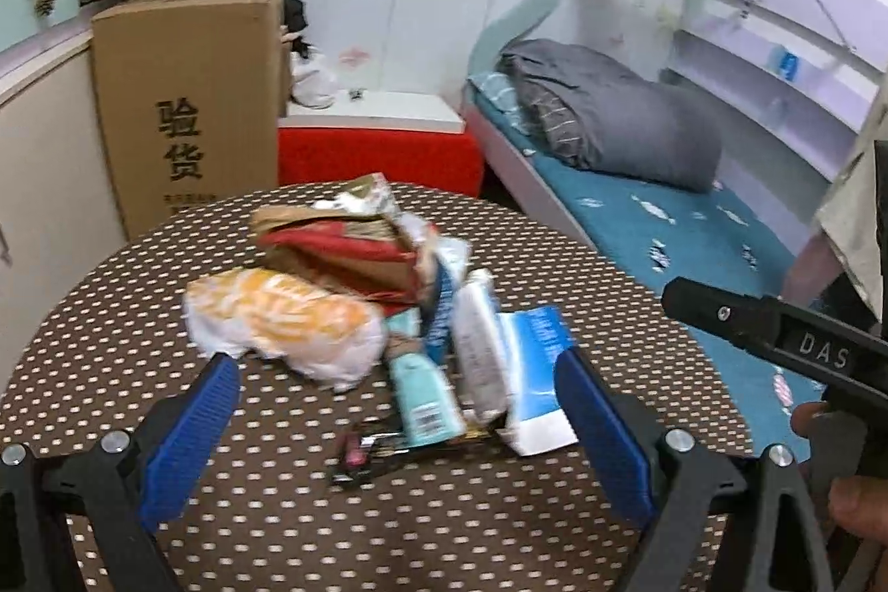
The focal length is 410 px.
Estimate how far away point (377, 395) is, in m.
0.237
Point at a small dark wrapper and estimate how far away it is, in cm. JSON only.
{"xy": [366, 453], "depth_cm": 19.3}
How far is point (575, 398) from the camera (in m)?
0.095
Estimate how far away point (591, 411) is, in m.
0.085
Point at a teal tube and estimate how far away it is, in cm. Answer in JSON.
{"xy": [423, 390], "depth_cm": 21.8}
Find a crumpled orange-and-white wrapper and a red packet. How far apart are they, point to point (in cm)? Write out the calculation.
Crumpled orange-and-white wrapper: pixel (286, 323), depth: about 22.1 cm
Red packet: pixel (353, 257), depth: about 24.0 cm
Gap across the image: about 5.2 cm
Depth gap = 24.0 - 22.1 = 1.9 cm
Straight-line distance = sqrt(gap across the image^2 + depth gap^2) = sqrt(5.2^2 + 1.9^2) = 5.5 cm
